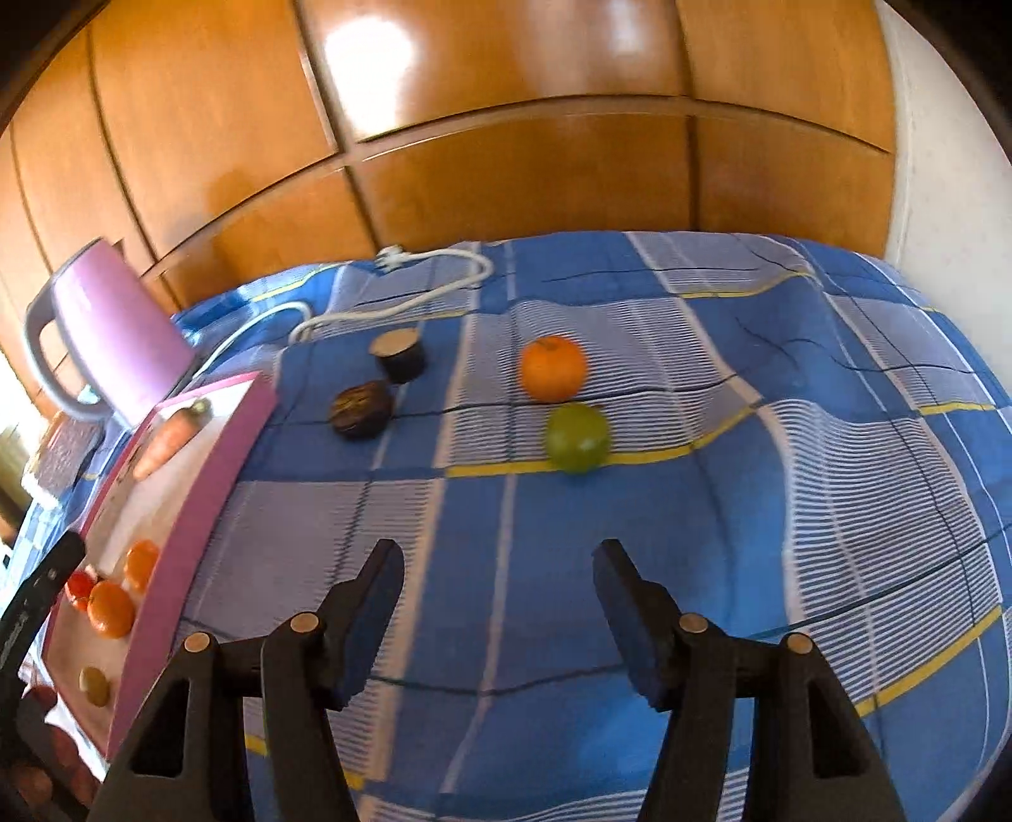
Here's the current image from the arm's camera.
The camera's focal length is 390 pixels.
Is the green fruit at 577,437 narrower than a width of 0.02 metres? Format: JSON -> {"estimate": false}
which way does the green fruit at 577,437 need to move to get to the blue checked cloth at 813,437? left or right? Format: JSON -> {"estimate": "right"}
What depth direction, closer to the camera or farther from it, takes the blue checked cloth at 813,437 to the orange at 553,363? Format: JSON -> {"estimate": "farther"}
Which way across the photo must the blue checked cloth at 813,437 be dragged so that it reaches the orange at 553,363? Answer right or left. Format: JSON -> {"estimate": "left"}
